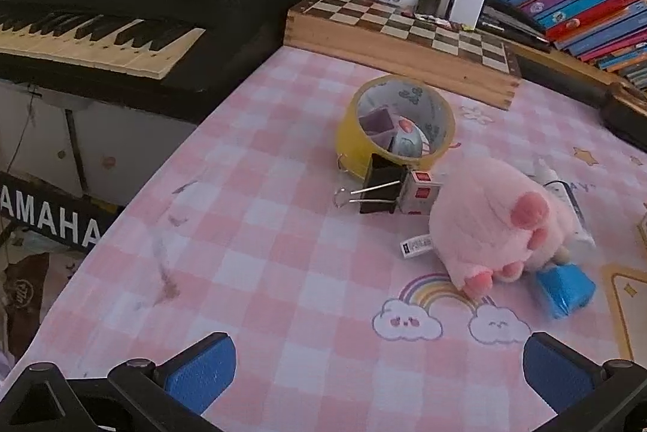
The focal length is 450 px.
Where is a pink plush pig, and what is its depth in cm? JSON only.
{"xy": [488, 214], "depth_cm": 26.2}
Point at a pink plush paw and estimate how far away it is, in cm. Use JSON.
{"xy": [531, 208], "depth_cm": 25.2}
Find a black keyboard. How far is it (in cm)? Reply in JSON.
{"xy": [162, 30], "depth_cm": 44.6}
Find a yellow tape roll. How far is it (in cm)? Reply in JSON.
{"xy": [409, 97], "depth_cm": 36.4}
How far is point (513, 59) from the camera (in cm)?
53.7
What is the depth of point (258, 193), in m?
0.318
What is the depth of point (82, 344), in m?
0.202
